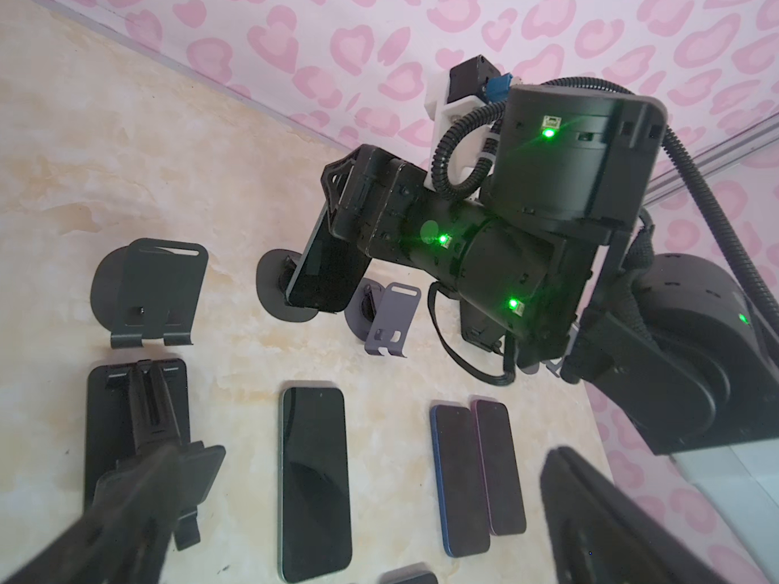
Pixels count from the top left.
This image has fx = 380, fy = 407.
Q1. Set the gripper width for the dark stand at (147, 280): how wide is it?
A. 5.5 centimetres
B. 9.4 centimetres
A1. B. 9.4 centimetres

Q2. Based on this photo, what's the distance between the round stand at (272, 263) and the black phone stand at (139, 413)?
A. 20.0 centimetres
B. 12.9 centimetres
C. 47.9 centimetres
D. 31.0 centimetres
A2. A. 20.0 centimetres

